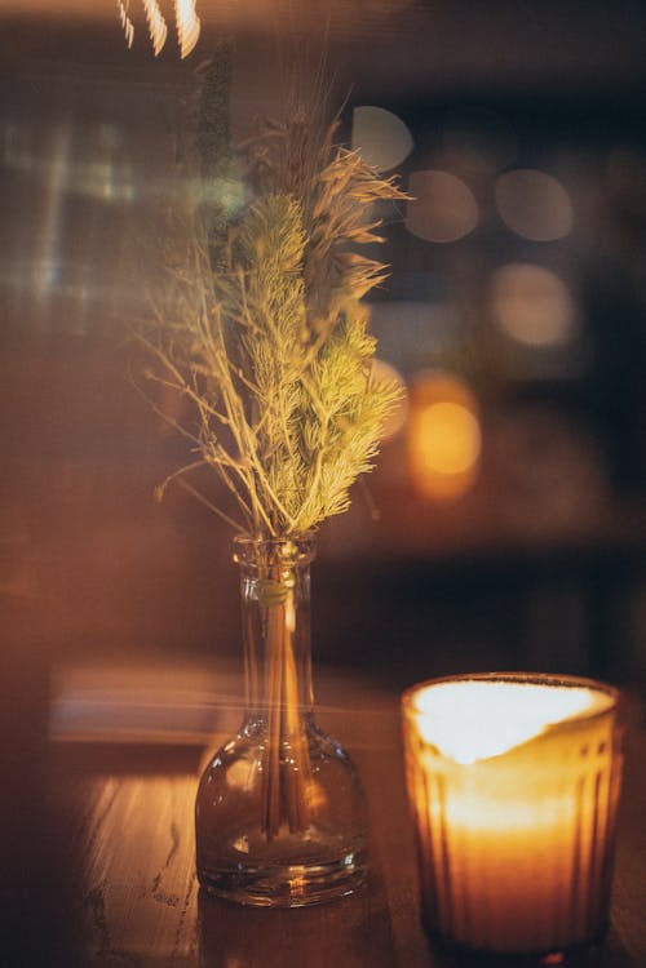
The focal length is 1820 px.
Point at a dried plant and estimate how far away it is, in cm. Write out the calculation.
Location: (277, 367)
Opposite edges: (225, 50), (283, 825)
Apparent size = sqrt((283 - 225)^2 + (825 - 50)^2) = 777 px
True size: about 27.3 cm
Depth = focal length * true size / apparent size = 1820 * 27.3 / 777 = 63.9 cm
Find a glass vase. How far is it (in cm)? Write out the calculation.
Location: (278, 756)
Opposite edges: (275, 540), (283, 906)
Apparent size = sqrt((283 - 275)^2 + (906 - 540)^2) = 366 px
True size: about 12.7 cm
Depth = focal length * true size / apparent size = 1820 * 12.7 / 366 = 63.2 cm
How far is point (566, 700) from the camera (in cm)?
59.9
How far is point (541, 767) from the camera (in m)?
0.56
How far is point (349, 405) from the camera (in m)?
0.65
